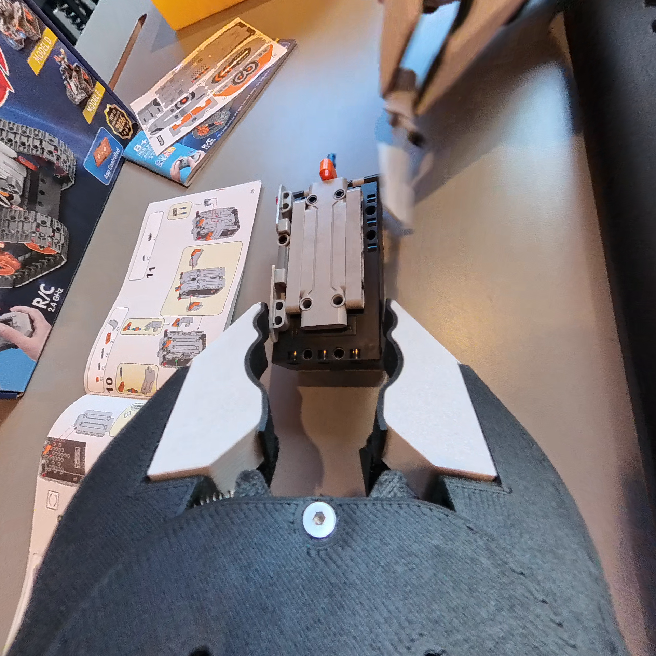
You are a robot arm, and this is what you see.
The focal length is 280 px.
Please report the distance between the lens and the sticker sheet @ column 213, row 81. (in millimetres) 301 millimetres
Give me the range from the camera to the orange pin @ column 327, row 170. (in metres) 0.157 metres
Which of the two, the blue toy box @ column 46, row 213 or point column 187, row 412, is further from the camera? the blue toy box @ column 46, row 213
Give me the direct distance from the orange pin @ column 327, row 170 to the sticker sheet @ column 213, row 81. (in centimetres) 26.1 centimetres
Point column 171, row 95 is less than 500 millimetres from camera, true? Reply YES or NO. YES
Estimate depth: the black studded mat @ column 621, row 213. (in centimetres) 13.4 centimetres
